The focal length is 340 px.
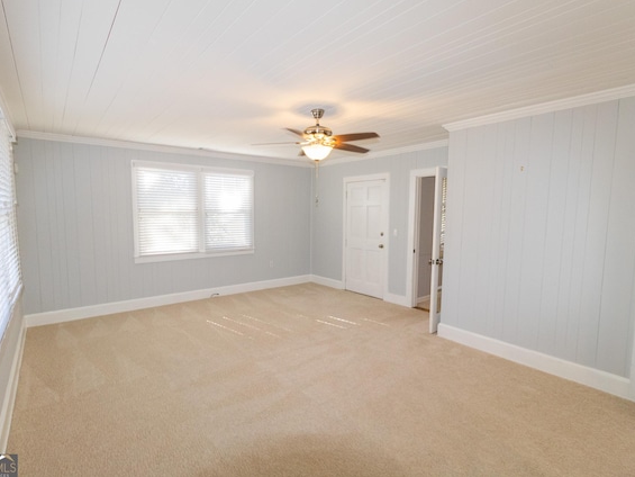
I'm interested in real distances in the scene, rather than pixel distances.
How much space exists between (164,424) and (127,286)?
313 cm

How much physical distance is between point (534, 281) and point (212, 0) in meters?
3.57

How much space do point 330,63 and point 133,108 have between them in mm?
2090

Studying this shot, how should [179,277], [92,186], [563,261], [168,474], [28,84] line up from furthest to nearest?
[179,277], [92,186], [563,261], [28,84], [168,474]

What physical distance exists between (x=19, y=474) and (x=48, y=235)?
129 inches

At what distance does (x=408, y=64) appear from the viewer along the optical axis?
227 centimetres

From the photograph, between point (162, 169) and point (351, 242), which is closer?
point (162, 169)

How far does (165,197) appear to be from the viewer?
5.15 metres

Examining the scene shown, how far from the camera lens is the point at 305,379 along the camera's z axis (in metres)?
3.03

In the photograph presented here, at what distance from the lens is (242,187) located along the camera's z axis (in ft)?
19.6

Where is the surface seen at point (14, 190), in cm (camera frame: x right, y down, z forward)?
(-352, -55, 376)

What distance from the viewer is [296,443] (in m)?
2.22

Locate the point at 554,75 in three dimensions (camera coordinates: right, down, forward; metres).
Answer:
(1.74, -1.20, 2.53)

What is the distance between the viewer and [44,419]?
93.6 inches

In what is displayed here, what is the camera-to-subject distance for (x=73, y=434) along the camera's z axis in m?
2.23

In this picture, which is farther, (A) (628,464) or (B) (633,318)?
(B) (633,318)

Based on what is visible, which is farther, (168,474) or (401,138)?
(401,138)

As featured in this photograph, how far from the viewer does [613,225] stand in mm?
2938

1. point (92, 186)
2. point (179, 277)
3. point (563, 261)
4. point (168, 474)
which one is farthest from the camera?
point (179, 277)

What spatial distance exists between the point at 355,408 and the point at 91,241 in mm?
4173

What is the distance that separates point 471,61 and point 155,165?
14.5 feet

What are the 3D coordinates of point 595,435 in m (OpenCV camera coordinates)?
(1.92, 1.37, 2.40)

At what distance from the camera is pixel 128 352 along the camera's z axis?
3509mm
